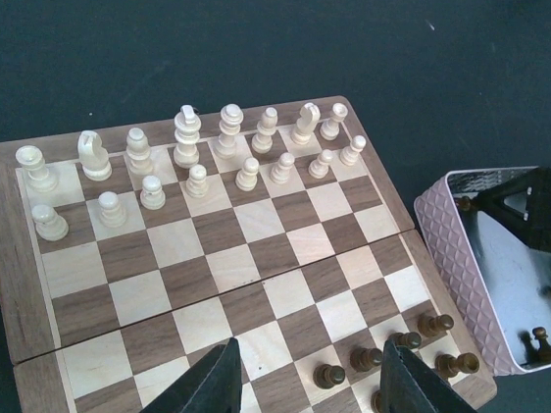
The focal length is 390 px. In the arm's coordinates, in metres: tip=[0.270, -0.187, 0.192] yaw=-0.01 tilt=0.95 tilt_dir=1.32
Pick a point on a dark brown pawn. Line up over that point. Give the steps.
Dark brown pawn: at (326, 377)
Where the gripper would land: (228, 398)
Error right in the picture ≈ 0.056 m
Error up in the picture ≈ 0.013 m
Picture right, in the arm's axes = (cos(yaw), sin(yaw)) = (cos(-0.01), sin(-0.01)) = (1.000, -0.010)
Picture up, in the arm's axes = (-sin(yaw), cos(yaw)) = (0.010, 1.000)
Move = error right × picture right + error up × picture up = 0.056 × (1.000, -0.010) + 0.013 × (0.010, 1.000) = (0.056, 0.012) m
Goal = tip + move = (0.270, -0.187) + (0.056, 0.012) = (0.326, -0.175) m
Distance to move = √(0.056² + 0.012²) = 0.057 m
Lined up already (within 0.02 m)? 0.057 ≥ 0.02, so no
